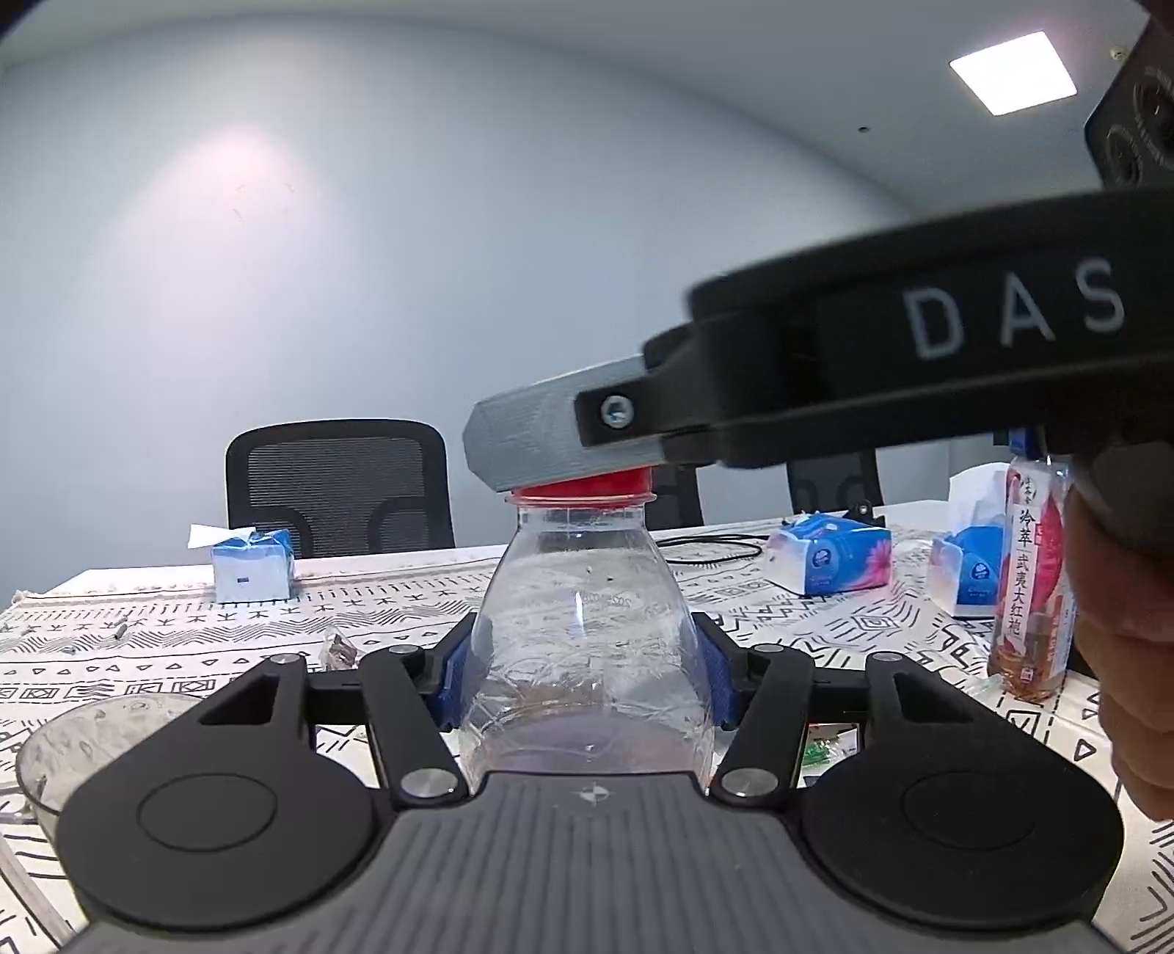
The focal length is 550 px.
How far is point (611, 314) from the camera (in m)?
1.861
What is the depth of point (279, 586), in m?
0.565
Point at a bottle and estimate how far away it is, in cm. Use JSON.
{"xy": [585, 664], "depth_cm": 10.3}
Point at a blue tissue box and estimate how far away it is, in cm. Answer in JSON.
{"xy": [821, 555], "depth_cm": 56.8}
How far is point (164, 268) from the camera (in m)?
1.179
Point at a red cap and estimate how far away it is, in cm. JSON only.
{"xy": [625, 488], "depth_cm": 11.1}
